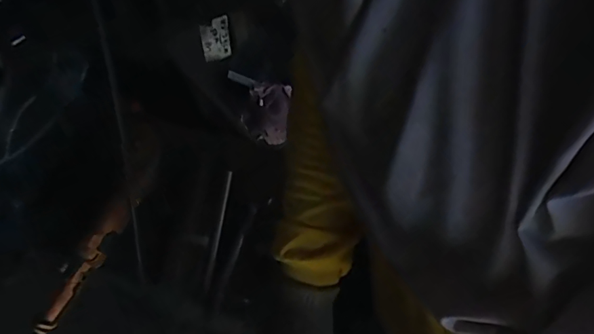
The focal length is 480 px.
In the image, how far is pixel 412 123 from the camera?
0.23 metres

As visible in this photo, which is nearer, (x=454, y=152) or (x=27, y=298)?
(x=454, y=152)

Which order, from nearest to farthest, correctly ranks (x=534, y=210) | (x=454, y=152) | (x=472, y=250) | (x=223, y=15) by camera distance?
1. (x=534, y=210)
2. (x=454, y=152)
3. (x=472, y=250)
4. (x=223, y=15)

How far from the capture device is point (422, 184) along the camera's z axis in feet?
0.82

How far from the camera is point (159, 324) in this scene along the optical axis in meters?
1.27

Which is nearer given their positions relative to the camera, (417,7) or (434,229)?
(417,7)

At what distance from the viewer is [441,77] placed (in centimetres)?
21.2

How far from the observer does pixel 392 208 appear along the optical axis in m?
0.28

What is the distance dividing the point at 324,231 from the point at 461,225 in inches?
7.72

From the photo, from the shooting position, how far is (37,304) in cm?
112.4

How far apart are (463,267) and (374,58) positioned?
0.12 m

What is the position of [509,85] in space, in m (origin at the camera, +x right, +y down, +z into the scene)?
(0.085, -0.032, 0.194)

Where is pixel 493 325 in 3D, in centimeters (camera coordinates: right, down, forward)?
(9.9, 8.0, 24.5)

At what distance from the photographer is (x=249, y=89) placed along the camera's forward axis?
127.8cm

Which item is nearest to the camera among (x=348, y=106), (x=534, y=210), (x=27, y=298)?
(x=534, y=210)

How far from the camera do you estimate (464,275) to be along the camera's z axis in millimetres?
261

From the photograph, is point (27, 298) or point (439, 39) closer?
point (439, 39)

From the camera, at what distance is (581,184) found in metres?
0.18

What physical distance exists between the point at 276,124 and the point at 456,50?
1.09m

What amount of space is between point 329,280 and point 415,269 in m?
0.16

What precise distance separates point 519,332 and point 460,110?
0.11 metres

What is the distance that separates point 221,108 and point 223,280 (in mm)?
533

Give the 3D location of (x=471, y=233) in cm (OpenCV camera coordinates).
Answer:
(8.8, 3.4, 24.3)
